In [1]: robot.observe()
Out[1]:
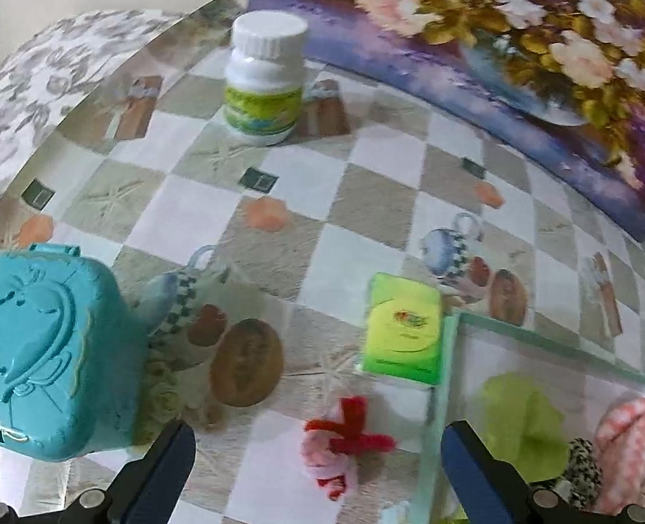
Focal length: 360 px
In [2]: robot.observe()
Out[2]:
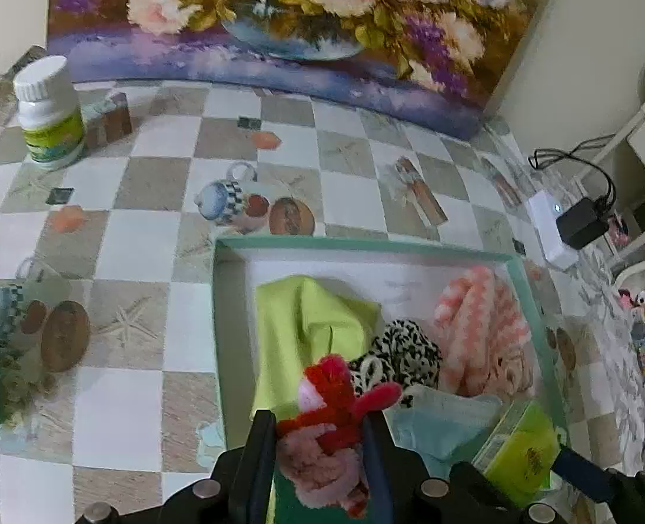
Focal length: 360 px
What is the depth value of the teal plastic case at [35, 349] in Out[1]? 97 mm
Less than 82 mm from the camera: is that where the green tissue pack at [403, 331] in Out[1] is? No
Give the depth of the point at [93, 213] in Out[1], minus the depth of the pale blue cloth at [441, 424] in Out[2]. 42 mm
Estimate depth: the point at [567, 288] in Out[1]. 283 mm
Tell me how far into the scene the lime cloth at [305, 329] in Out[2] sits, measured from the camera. 216 mm
